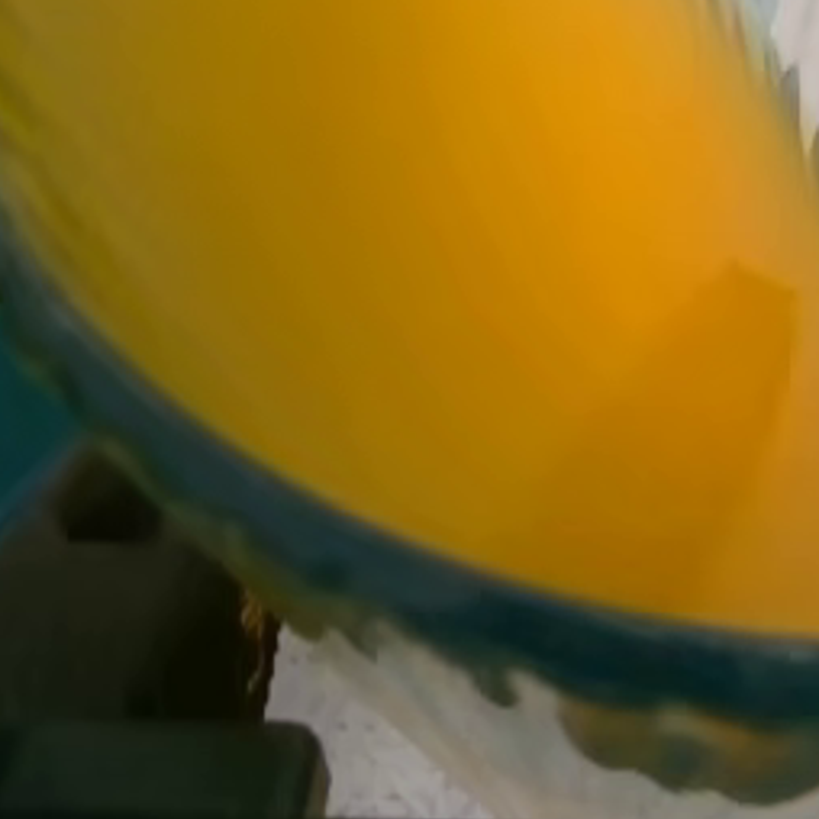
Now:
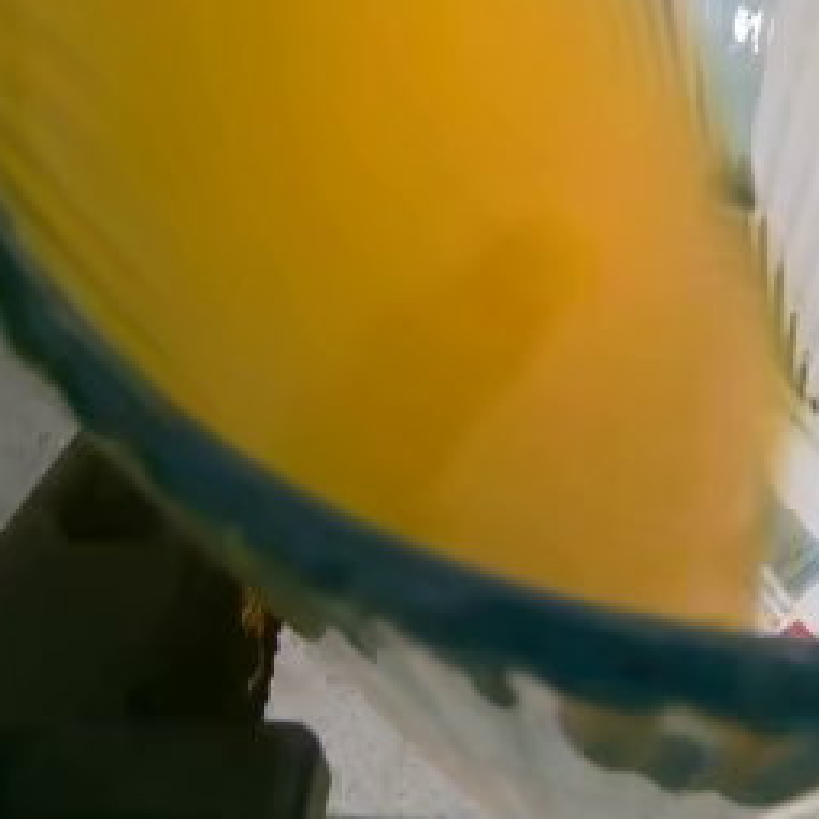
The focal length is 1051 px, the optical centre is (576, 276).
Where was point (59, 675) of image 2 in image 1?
on the gripper
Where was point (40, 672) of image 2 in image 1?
on the gripper
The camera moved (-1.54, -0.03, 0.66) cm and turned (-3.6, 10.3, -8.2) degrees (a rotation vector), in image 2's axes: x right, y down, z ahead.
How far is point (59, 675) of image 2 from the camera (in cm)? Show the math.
Same point in image 1: it moves with the camera, so can't triangulate
Depth ~ 6.8 cm
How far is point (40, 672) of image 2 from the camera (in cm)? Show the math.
Same point in image 1: it moves with the camera, so can't triangulate
Depth ~ 6.8 cm
